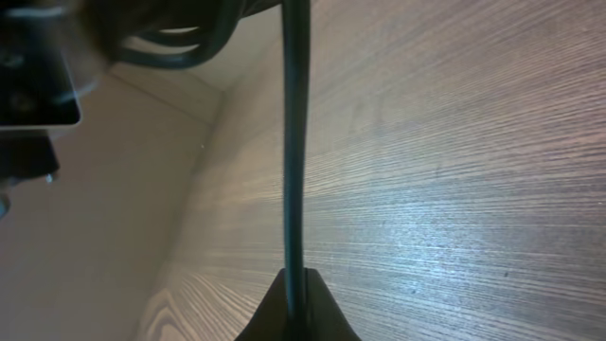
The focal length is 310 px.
Prompt: If you stretched a string from the spot at (411, 218) straight to the spot at (226, 324), how long would it be? (Unit: cm) Return JSON.
Response: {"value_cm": 27.2}

Prompt: Can you tell how far the spot at (226, 324) is from the camera? (Unit: cm) Return JSON.
Response: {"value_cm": 36.9}

Prompt: I'm wondering how far the spot at (293, 284) is from the spot at (478, 323). (Unit: cm) Return JSON.
Response: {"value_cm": 14.0}

Prompt: whether the spot at (411, 218) is farther from the viewer than the spot at (207, 218)
Return JSON.
Response: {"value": false}

Prompt: So how far is the spot at (452, 80) from the spot at (572, 277)? (Unit: cm) Return JSON.
Response: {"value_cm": 15.4}

